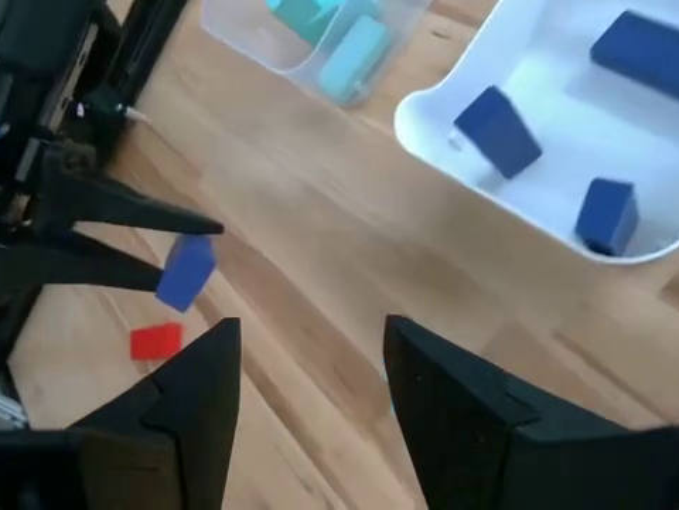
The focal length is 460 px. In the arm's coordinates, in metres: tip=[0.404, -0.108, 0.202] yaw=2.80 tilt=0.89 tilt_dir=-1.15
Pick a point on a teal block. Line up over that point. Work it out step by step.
Teal block: pixel (355, 58)
Spot straight below the gripper: (525, 355)
Error right in the picture ≈ -0.084 m
Error up in the picture ≈ 0.218 m
Picture right, in the arm's axes = (cos(yaw), sin(yaw)) = (cos(2.80), sin(2.80)) = (-0.942, 0.335)
Picture up, in the arm's axes = (-sin(yaw), cos(yaw)) = (-0.335, -0.942)
Move = error right × picture right + error up × picture up = -0.084 × (-0.942, 0.335) + 0.218 × (-0.335, -0.942) = (0.006, -0.233) m
New position = tip + move = (0.404, -0.108) + (0.006, -0.233) = (0.410, -0.341) m
Distance to move = √(0.006² + (-0.233)²) = 0.233 m
Lined up before moving (within 0.02 m)? 0.233 ≥ 0.02, so no
